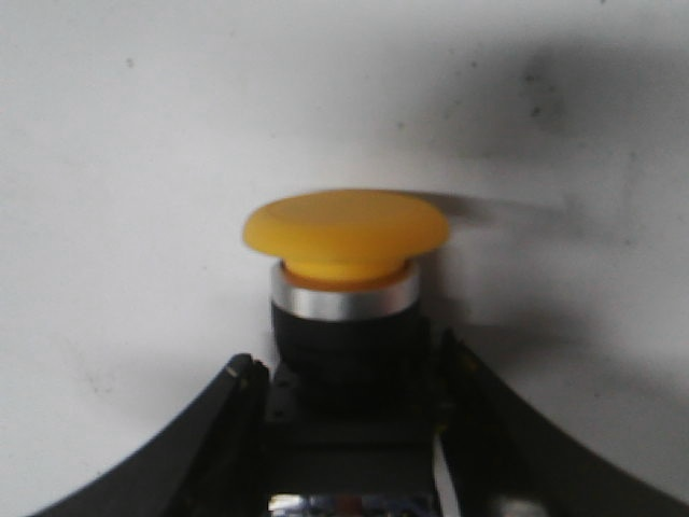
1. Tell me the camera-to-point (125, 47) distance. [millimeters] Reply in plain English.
Estimated at 123 mm.
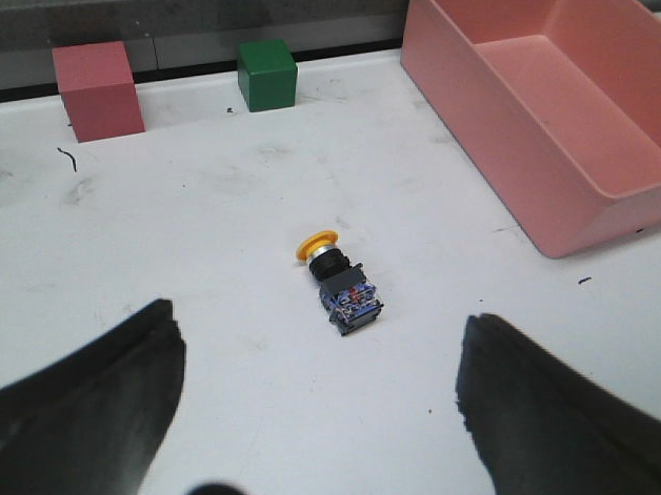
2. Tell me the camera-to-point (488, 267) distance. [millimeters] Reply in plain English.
Estimated at 449 mm.
